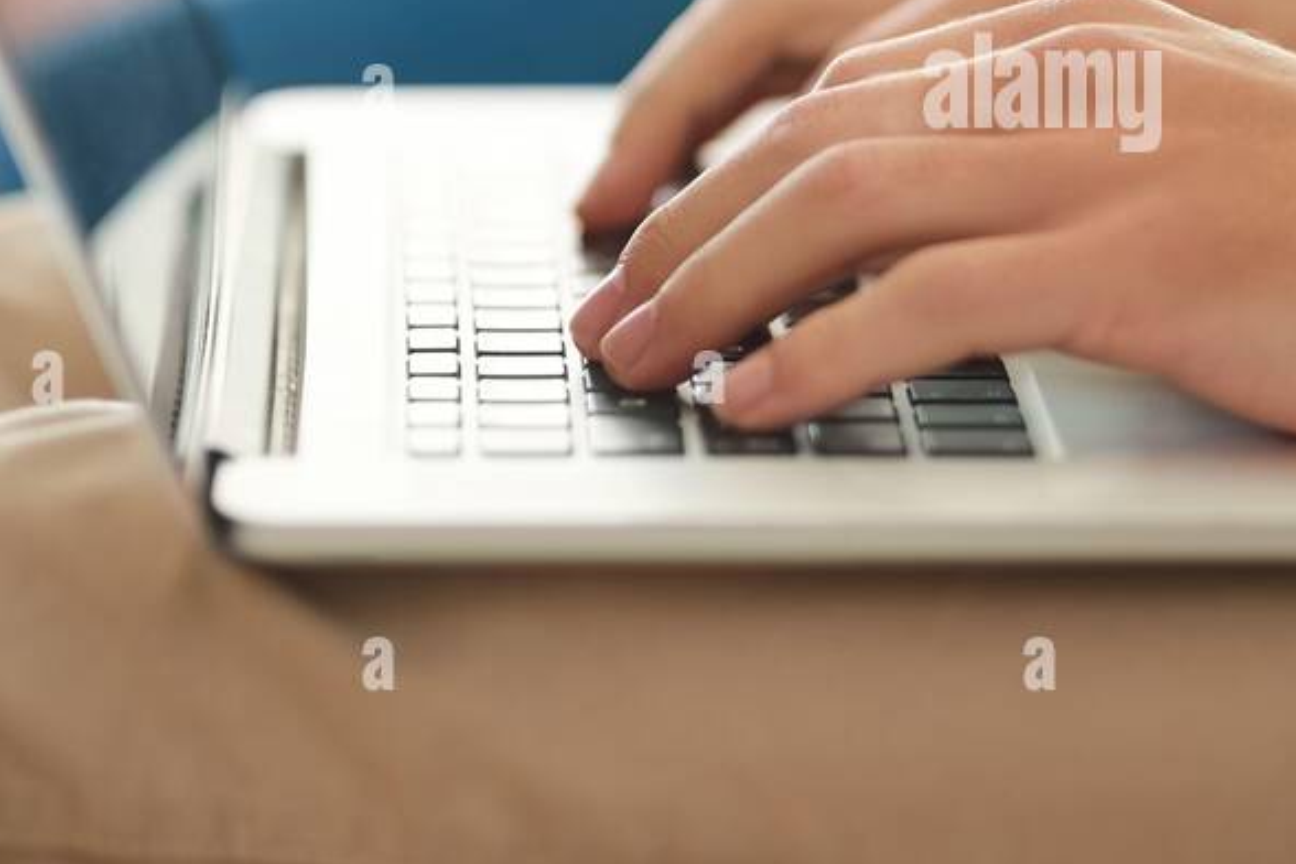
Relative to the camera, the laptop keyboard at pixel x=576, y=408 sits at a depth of 68.3 centimeters.
